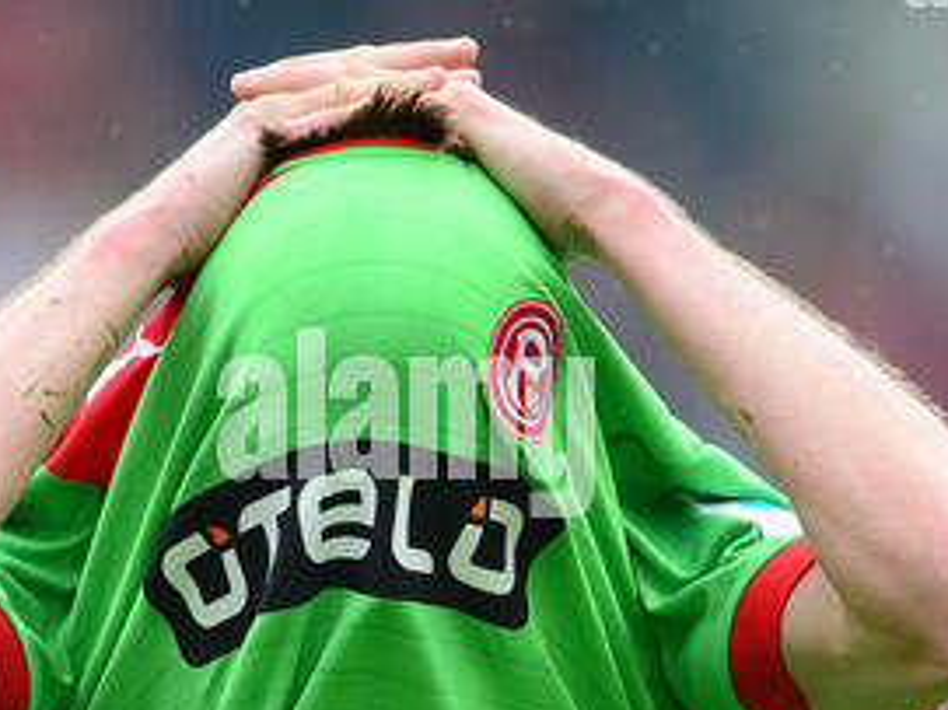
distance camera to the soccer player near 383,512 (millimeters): 1403
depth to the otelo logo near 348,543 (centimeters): 140
